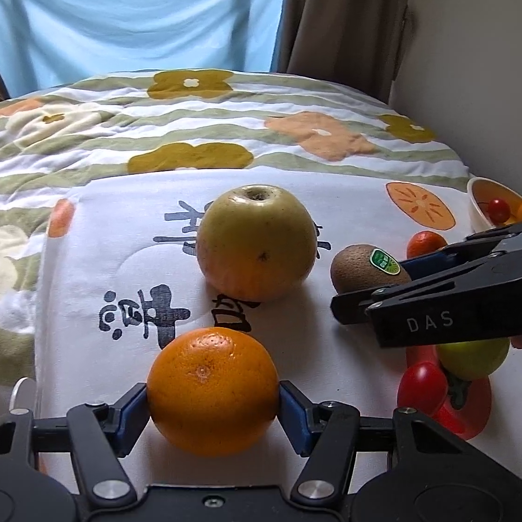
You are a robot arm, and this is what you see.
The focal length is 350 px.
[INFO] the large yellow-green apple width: 74 mm
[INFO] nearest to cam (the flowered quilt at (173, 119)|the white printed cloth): The white printed cloth
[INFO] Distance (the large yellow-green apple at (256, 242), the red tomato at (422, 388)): 122 mm
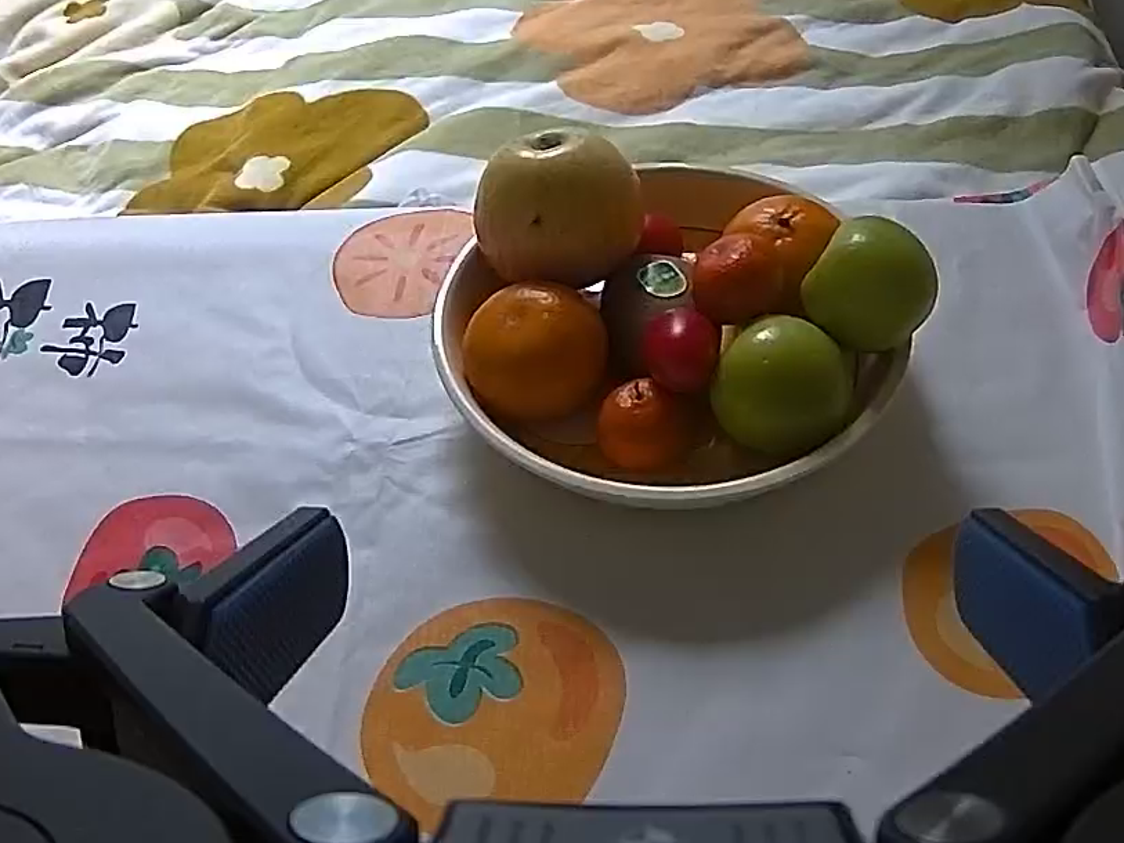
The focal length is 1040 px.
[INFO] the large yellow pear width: 72 mm
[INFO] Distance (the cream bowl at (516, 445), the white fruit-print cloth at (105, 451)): 202 mm
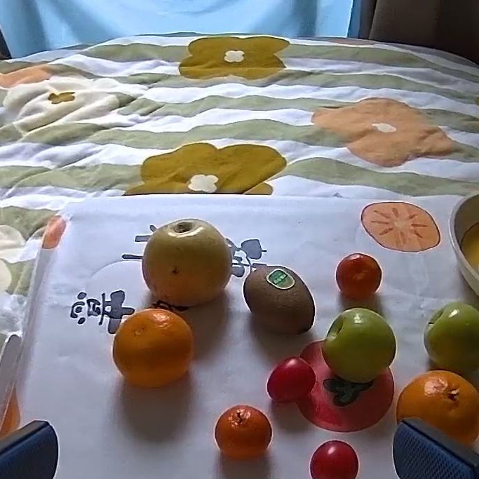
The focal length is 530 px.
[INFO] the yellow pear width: 74 mm
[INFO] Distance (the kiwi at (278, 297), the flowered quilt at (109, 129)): 781 mm
